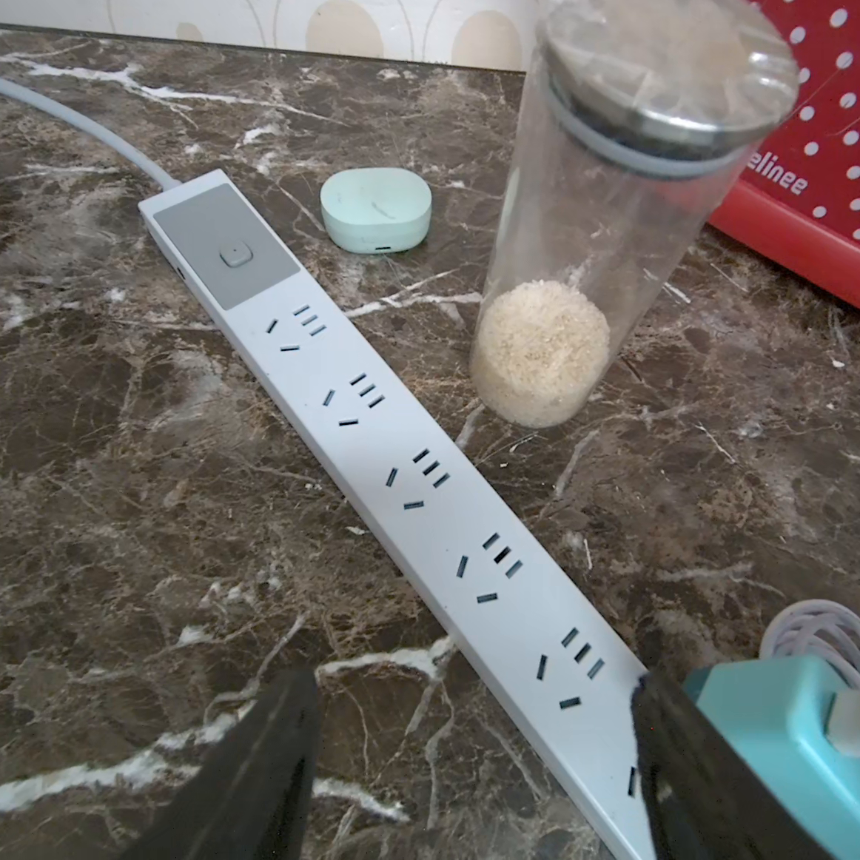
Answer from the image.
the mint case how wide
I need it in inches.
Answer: 2.3 inches
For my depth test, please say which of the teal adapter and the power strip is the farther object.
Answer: the power strip
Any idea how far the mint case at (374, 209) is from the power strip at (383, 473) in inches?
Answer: 5.5 inches
